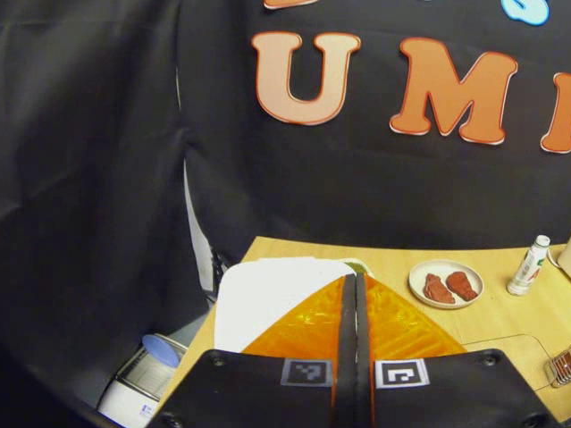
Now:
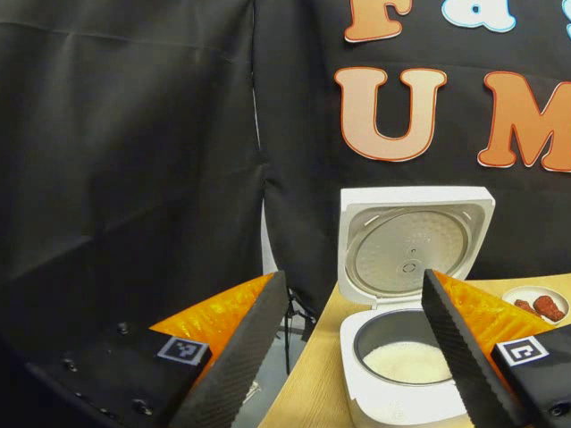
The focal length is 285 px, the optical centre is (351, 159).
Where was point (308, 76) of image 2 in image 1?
[231, 42]
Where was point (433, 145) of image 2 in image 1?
[345, 109]
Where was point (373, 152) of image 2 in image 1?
[286, 114]
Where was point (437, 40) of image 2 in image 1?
[356, 6]
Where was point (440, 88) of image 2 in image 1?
[354, 52]
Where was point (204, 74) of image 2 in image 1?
[126, 45]
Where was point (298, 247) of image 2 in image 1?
[220, 209]
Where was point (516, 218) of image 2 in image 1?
[432, 187]
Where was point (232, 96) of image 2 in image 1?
[154, 63]
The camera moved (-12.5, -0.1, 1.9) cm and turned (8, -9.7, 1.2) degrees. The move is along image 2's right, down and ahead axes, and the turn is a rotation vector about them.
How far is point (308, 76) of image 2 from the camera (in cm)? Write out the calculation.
In image 1: (231, 42)
Lens distortion: too large to triangulate
Depth ≈ 90.7 cm
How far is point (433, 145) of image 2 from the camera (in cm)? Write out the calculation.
In image 1: (345, 109)
Lens distortion: too large to triangulate
Depth ≈ 82.2 cm
